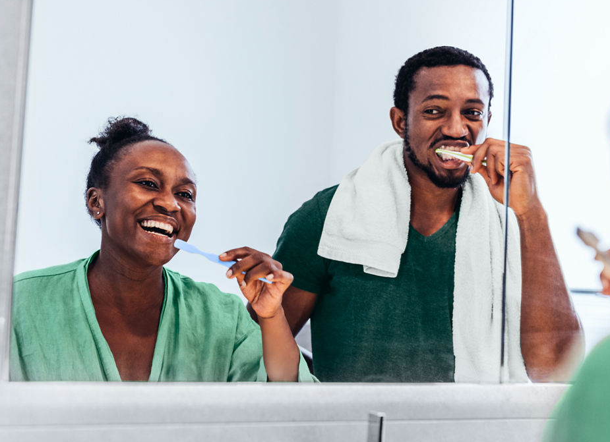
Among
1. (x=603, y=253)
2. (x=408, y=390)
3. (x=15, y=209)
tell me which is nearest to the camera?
(x=15, y=209)

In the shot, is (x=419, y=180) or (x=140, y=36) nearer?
(x=140, y=36)

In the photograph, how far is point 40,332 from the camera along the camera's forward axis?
0.77 m

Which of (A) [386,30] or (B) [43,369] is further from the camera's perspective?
(A) [386,30]

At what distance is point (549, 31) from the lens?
3.70 feet

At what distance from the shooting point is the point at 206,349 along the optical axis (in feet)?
2.77

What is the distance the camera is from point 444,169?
103cm

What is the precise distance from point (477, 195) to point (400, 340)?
275 mm

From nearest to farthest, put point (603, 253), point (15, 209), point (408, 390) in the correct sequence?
1. point (15, 209)
2. point (408, 390)
3. point (603, 253)

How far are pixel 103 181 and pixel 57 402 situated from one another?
0.26 m

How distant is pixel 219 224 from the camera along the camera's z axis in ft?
2.78

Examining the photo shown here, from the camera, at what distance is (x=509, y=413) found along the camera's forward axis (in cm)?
97

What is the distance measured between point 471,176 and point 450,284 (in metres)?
0.18

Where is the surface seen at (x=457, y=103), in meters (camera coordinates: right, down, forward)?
(0.24, -0.19, 1.03)

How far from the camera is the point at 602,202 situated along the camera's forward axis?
1.14 m

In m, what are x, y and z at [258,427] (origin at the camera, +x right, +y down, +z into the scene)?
(-0.06, 0.26, 0.80)

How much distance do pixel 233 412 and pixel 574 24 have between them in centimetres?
89

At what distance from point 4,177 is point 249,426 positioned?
0.41 meters

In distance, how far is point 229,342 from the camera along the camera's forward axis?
0.85 m

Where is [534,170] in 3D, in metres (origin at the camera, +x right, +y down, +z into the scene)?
(0.39, -0.09, 1.11)

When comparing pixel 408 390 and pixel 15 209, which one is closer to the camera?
pixel 15 209

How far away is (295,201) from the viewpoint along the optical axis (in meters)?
0.90

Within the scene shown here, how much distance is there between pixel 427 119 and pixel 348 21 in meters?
0.19
